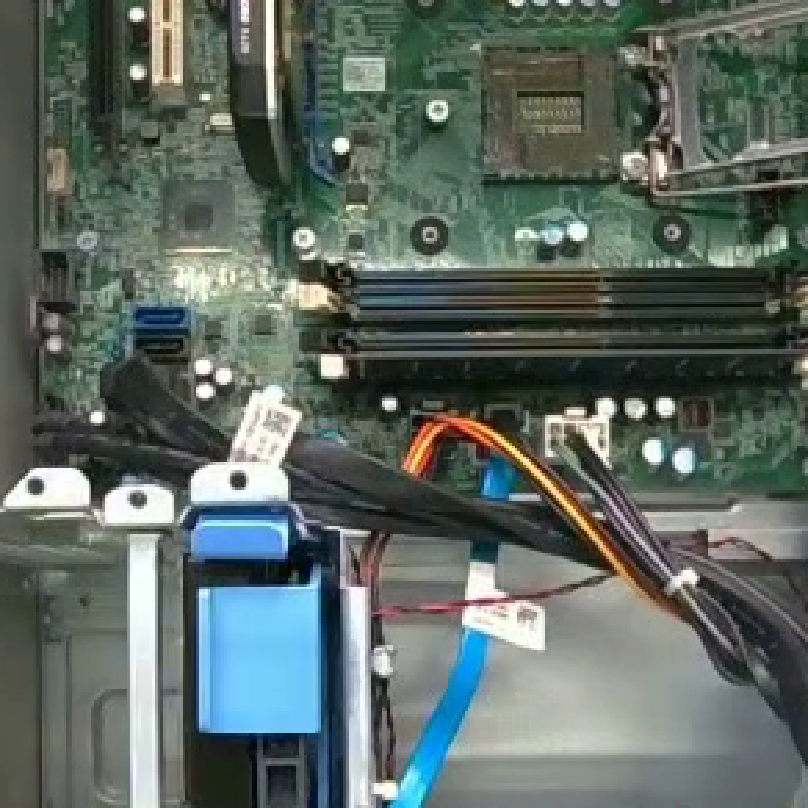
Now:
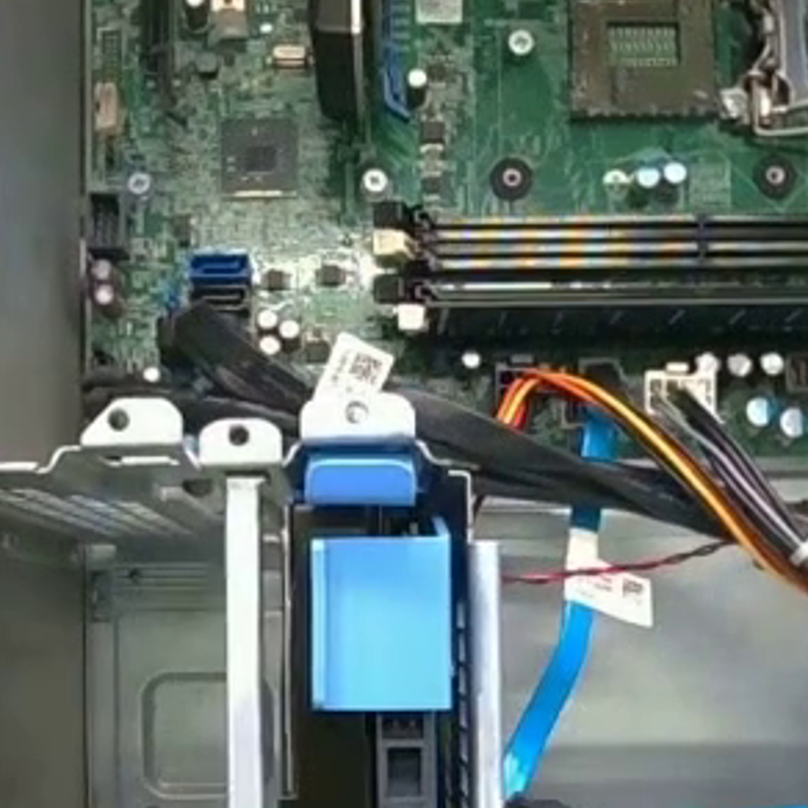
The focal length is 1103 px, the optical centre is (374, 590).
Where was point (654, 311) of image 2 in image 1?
[554, 361]
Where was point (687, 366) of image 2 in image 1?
[585, 411]
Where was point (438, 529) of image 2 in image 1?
[312, 578]
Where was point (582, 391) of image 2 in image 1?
[483, 436]
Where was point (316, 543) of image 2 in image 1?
[203, 591]
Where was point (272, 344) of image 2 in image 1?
[207, 390]
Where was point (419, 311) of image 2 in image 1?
[338, 361]
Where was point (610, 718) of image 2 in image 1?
[522, 731]
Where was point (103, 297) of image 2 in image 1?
[54, 346]
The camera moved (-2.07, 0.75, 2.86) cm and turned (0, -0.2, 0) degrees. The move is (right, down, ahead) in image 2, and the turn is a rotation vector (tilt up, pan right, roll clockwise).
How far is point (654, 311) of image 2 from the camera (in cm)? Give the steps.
Same point in image 1: (554, 361)
Lens distortion: small
Corrected for the turn = (554, 361) rotated by (0, 0.2, 0) degrees = (558, 361)
Disparity in x = 558 − 654 = -96 px
Pixels from centre = 558 − 374 = 184 px
Depth = (focal length × move right − pixels from centre × move ahead) / disparity = (1103 × (-2.07) − 184 × 2.86) / (-96) = (-2283.21 − 526.24) / (-96) = -2809.45 / (-96) = 29.3 cm
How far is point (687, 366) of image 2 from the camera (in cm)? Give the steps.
Same point in image 1: (585, 411)
Lens distortion: small
Corrected for the turn = (585, 411) rotated by (0, 0.2, 0) degrees = (589, 411)
Disparity in x = 589 − 687 = -98 px
Pixels from centre = 589 − 374 = 215 px
Depth = (focal length × move right − pixels from centre × move ahead) / disparity = (1103 × (-2.07) − 215 × 2.86) / (-98) = (-2283.21 − 614.9) / (-98) = -2898.11 / (-98) = 29.6 cm
